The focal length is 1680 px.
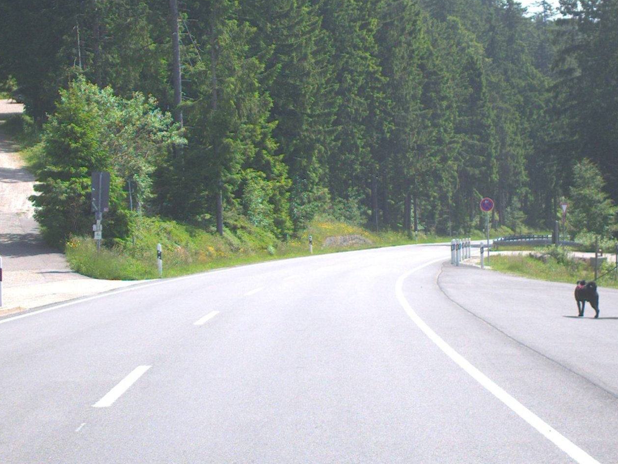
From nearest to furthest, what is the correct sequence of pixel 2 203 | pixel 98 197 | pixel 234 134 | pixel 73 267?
pixel 73 267 → pixel 98 197 → pixel 2 203 → pixel 234 134

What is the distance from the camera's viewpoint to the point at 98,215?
58388 millimetres

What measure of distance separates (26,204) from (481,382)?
183 feet

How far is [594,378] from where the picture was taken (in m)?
16.6

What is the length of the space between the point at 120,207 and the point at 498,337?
106ft

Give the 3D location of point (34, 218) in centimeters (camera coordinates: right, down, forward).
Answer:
(-1062, -50, 6472)

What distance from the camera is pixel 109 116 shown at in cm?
6062

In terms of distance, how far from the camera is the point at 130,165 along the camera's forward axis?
201 ft

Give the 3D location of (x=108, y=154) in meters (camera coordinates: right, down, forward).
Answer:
(-7.06, -2.72, 59.13)

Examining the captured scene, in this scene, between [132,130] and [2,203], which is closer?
[132,130]

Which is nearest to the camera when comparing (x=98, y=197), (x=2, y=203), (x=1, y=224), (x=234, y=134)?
(x=98, y=197)

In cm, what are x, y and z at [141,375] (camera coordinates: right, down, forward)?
(-165, 140, 1648)

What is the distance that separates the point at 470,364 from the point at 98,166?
41575mm

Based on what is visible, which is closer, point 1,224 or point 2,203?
point 1,224

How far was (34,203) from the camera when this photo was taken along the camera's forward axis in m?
70.3

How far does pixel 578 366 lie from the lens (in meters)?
17.9

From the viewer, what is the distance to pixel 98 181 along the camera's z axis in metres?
58.1

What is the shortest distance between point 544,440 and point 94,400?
174 inches

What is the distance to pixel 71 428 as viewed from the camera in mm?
12367

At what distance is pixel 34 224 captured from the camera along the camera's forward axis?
2494 inches

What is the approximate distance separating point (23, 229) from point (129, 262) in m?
9.96

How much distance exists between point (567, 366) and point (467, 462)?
293 inches
